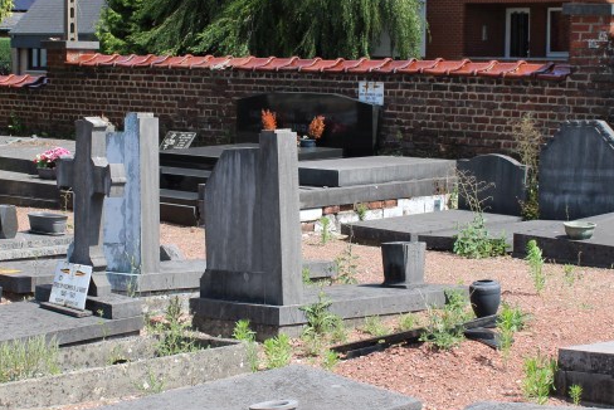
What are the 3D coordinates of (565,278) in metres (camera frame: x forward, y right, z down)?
(10.57, 2.05, 0.58)

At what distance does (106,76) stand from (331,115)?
504 centimetres

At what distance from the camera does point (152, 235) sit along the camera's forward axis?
31.0 feet

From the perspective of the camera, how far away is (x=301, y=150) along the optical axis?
16.1 metres

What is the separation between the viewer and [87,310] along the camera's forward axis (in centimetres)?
867

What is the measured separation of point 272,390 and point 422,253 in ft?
9.27

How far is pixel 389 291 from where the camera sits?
30.3ft

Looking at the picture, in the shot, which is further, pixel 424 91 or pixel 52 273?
pixel 424 91

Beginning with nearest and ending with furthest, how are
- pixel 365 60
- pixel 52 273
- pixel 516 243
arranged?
pixel 52 273, pixel 516 243, pixel 365 60

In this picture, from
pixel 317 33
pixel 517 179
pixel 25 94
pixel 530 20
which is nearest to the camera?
pixel 517 179

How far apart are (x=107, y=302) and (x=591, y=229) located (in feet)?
16.3

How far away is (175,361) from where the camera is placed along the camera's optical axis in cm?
746

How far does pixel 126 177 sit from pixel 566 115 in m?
7.74

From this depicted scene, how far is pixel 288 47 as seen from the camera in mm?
25863

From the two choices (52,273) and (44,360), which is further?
(52,273)

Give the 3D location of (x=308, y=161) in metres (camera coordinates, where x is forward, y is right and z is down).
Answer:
(15.47, 0.02, -0.51)

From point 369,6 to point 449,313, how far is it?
1744 cm

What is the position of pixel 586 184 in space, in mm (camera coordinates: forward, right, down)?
(13631, 2861, -212)

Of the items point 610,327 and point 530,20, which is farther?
point 530,20

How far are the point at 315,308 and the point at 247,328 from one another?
1.50 ft

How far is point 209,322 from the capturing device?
8.83 meters

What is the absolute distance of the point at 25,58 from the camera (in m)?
48.9

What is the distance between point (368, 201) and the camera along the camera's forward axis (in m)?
14.6
